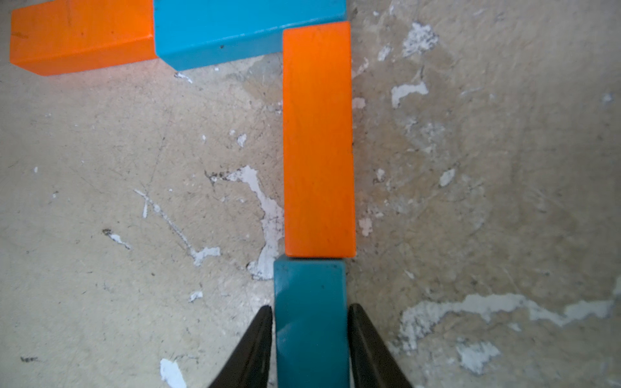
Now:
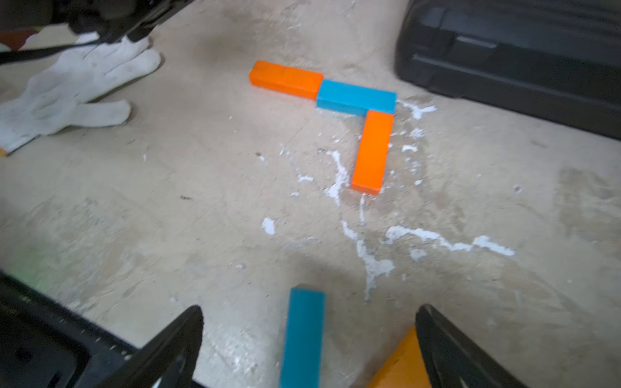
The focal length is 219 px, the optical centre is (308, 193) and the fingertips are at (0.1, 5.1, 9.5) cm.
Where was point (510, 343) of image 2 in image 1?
out of view
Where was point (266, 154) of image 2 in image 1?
[121, 226]
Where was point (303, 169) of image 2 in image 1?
[195, 234]
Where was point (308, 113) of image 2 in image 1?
[168, 94]
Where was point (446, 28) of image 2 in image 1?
out of view
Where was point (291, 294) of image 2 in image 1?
out of view
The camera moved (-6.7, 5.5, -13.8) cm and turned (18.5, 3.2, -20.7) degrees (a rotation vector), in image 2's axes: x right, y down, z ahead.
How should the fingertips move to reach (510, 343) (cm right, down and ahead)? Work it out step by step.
In image 1: out of view, so can't triangulate
Depth by eye: about 17.6 cm
Right of the camera: about 16.3 cm
Down from the camera: about 11.4 cm
Offset = (right, down, depth) - fingertips = (16.3, 11.4, 17.6) - (0.1, 5.1, 9.5) = (16.2, 6.3, 8.1) cm
Between the fingers? no
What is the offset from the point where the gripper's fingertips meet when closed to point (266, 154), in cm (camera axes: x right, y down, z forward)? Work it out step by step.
In image 1: (121, 226)
Lens distortion: small
Without the rotation = (121, 226) rotated by (-18.5, -3.2, 20.7) degrees = (75, 224)
Disparity in x = 75 - 266 = -191 px
Pixels from centre = 75 - 308 = -233 px
Depth = (focal length * move right - pixels from centre * move ahead) / disparity = (219 * (-6.7) - (-233) * (-13.8)) / (-191) = (-1467.3 - 3215.4) / (-191) = -4682.7 / (-191) = 24.5 cm
Right of the camera: about -4.7 cm
Down from the camera: about -4.1 cm
Offset = (right, down, depth) - fingertips = (-4.7, -4.1, 24.5) - (0.1, 5.1, 9.5) = (-4.8, -9.2, 15.0) cm
Between the fingers? no
